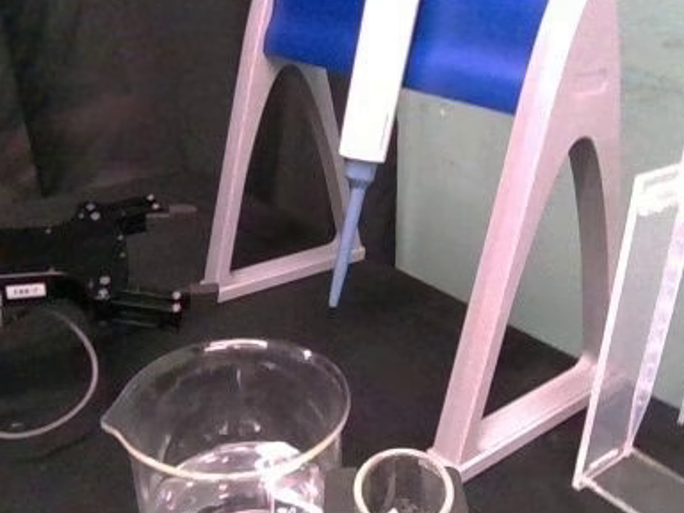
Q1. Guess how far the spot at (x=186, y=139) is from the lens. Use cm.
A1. ~93.0cm

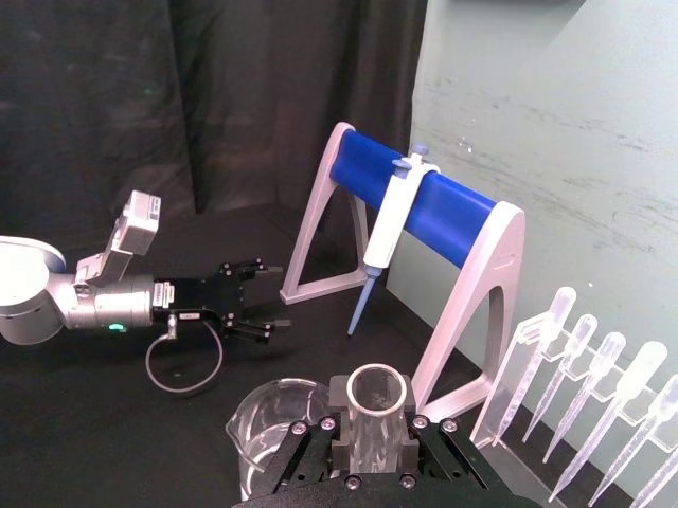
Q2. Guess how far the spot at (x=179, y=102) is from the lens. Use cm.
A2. ~75.7cm

